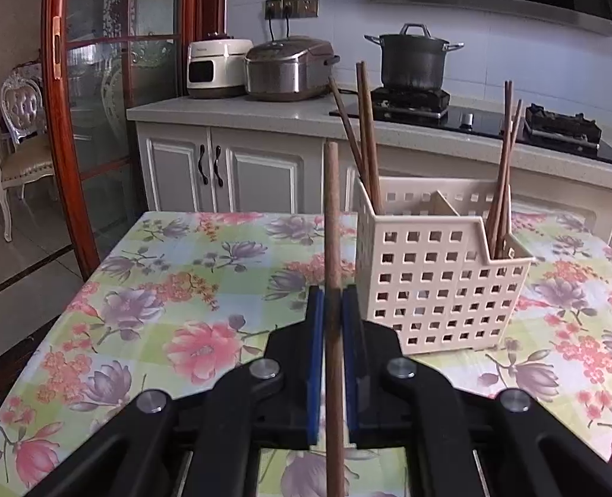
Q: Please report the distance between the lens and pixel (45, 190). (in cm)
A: About 266.1 centimeters
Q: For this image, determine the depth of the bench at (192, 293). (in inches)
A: About 16.4 inches
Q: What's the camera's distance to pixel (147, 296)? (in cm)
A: About 40.7 centimeters
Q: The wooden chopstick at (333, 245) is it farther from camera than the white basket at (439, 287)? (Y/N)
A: N
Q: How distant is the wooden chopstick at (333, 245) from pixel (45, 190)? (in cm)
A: About 347.9 centimeters
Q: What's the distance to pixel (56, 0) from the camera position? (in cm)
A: About 79.8 centimeters
